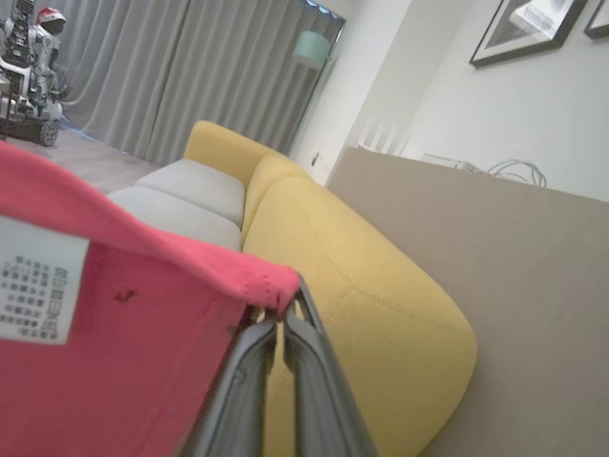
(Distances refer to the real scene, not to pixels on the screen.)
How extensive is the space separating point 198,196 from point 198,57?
231.2 centimetres

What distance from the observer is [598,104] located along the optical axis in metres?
0.799

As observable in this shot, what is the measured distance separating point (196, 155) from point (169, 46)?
1411 mm

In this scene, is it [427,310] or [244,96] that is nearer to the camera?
[427,310]

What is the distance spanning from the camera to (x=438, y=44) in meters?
1.614

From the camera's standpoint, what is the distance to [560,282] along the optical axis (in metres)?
0.461

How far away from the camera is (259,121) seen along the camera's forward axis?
3460mm

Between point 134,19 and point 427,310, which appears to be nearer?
point 427,310

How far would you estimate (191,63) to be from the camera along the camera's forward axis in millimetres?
3202

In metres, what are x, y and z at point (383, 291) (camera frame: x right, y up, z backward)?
(0.110, -0.088, -0.444)

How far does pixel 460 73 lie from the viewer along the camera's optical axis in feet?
4.723

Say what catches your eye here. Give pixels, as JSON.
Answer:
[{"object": "garment", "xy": [136, 355]}, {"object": "white care label", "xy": [22, 279]}]

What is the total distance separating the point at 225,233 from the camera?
4.105 ft

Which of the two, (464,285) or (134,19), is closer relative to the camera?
(464,285)

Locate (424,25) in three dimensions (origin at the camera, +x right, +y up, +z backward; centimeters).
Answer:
(55.8, 95.1, -158.2)

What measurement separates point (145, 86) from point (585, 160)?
3.570 m

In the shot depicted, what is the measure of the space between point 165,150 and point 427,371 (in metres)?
3.563

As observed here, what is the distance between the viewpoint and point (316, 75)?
3.424 meters
